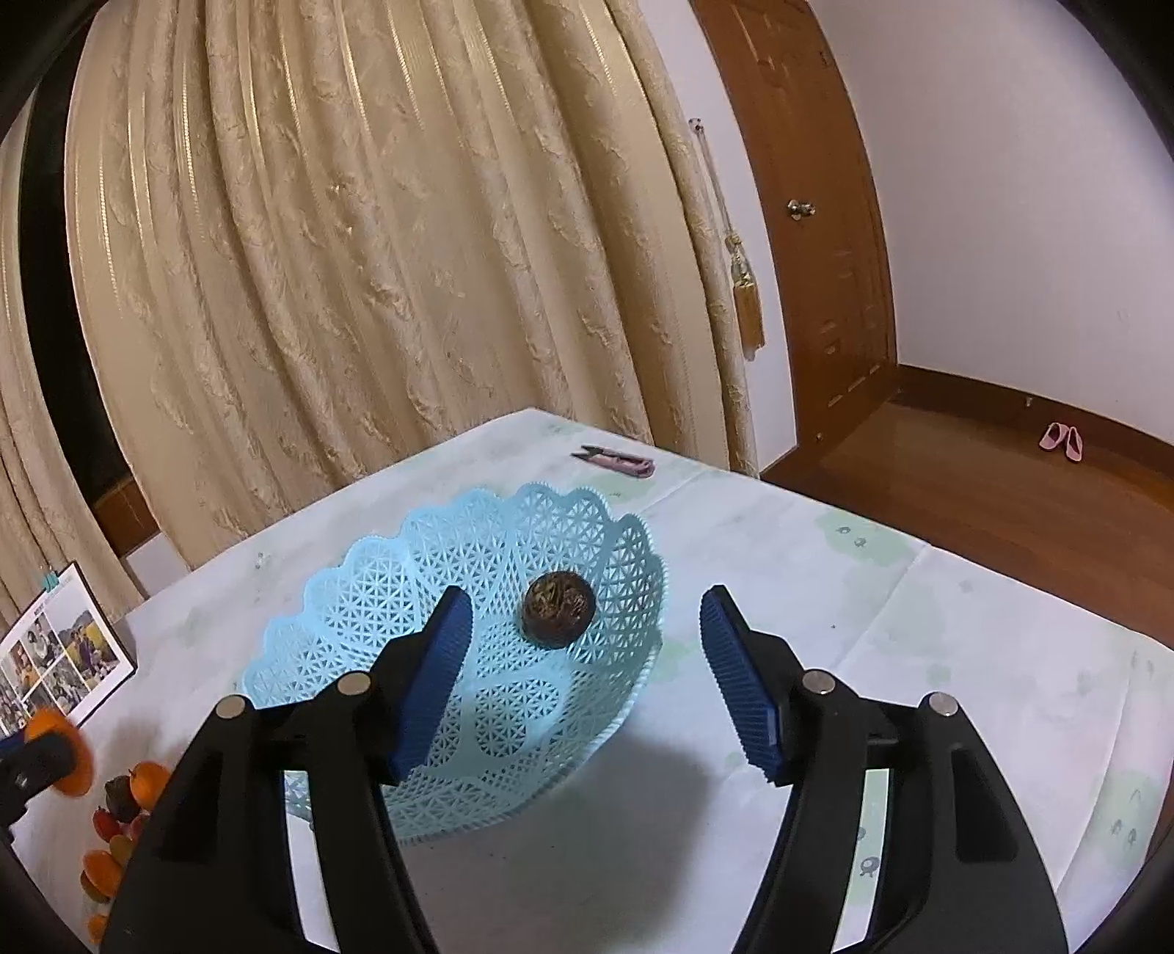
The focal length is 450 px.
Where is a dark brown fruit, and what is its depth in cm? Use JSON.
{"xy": [556, 614], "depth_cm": 20.5}
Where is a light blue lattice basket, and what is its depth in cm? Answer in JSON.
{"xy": [527, 713], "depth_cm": 18.5}
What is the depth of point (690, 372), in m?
0.892
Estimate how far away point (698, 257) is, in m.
0.824
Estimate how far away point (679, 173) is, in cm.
74.3
